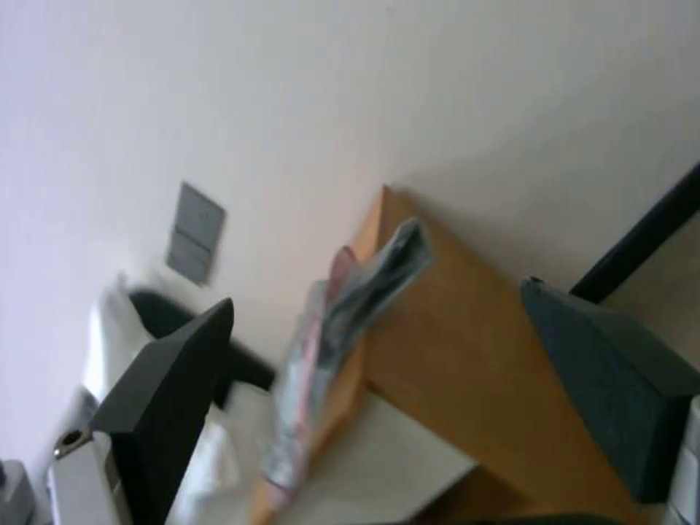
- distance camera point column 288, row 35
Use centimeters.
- 54.9 cm
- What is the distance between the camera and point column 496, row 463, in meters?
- 0.404 m
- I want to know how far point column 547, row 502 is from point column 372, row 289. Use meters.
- 0.285 m
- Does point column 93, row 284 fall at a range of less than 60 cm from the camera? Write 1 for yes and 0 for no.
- 0
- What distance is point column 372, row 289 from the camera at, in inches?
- 15.4 in
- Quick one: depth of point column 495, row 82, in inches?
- 21.1 in
